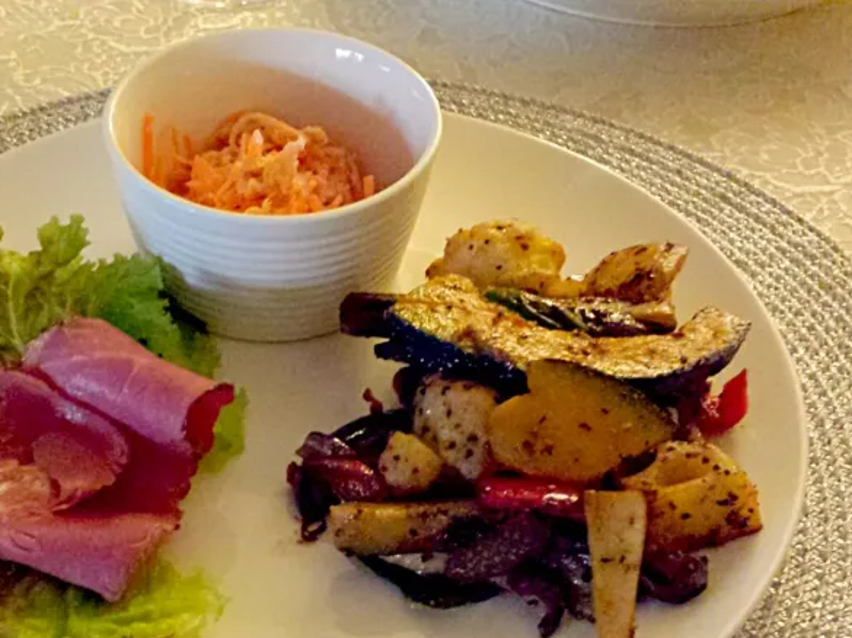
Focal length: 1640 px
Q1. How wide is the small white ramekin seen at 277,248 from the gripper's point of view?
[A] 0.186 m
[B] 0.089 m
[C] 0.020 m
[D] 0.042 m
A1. [B] 0.089 m

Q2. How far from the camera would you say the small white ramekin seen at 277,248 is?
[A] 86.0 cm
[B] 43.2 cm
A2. [B] 43.2 cm

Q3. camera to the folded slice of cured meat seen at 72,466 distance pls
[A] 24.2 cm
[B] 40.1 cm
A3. [B] 40.1 cm

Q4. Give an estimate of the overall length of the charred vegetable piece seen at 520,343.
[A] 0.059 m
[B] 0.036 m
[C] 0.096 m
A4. [C] 0.096 m

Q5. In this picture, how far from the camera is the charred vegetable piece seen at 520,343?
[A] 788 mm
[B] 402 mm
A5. [B] 402 mm

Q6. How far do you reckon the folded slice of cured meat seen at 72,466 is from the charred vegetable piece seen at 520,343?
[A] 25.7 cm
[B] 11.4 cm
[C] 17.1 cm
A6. [B] 11.4 cm

